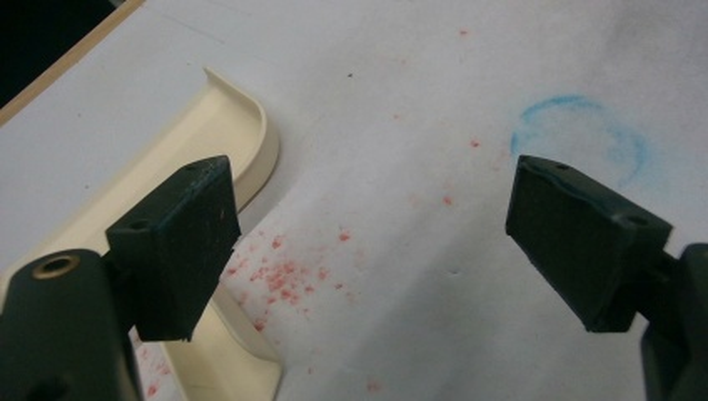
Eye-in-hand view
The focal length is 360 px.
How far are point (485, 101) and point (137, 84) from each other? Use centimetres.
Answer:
25.4
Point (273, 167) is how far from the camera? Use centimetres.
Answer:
18.7
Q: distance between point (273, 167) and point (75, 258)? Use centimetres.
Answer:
12.3
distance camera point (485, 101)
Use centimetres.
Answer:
16.5
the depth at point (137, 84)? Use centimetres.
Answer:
27.4
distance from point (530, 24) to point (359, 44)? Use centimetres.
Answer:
9.0
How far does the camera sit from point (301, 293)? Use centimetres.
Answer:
15.0
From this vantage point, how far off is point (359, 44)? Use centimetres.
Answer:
21.2
